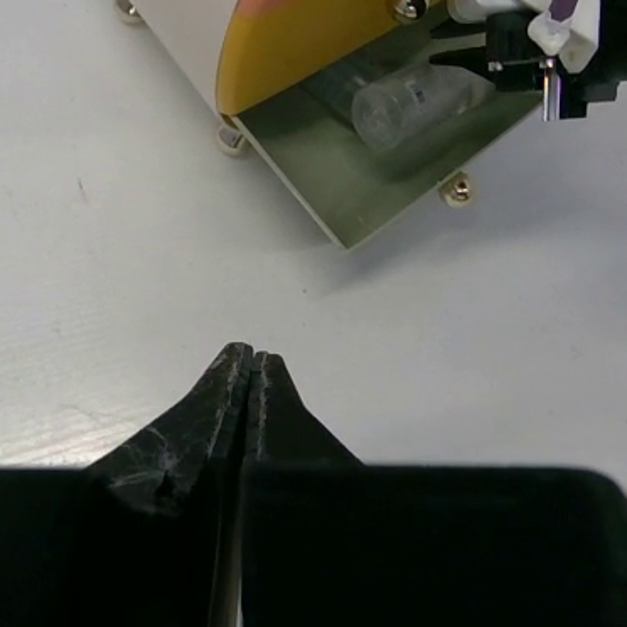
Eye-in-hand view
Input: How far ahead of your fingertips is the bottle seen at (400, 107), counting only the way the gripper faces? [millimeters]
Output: 243 millimeters
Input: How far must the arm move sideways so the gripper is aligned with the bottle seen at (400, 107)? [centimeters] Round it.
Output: right by 7 centimeters
